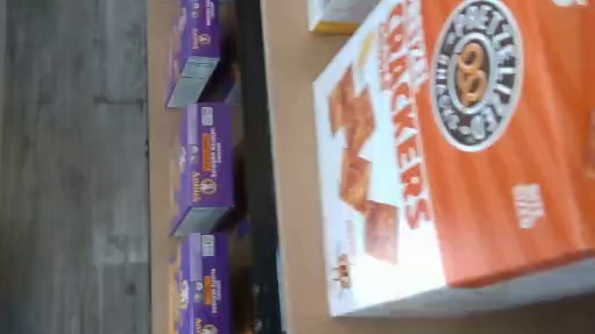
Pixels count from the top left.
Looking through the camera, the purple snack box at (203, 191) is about eight hundred sixty-one millimetres away.
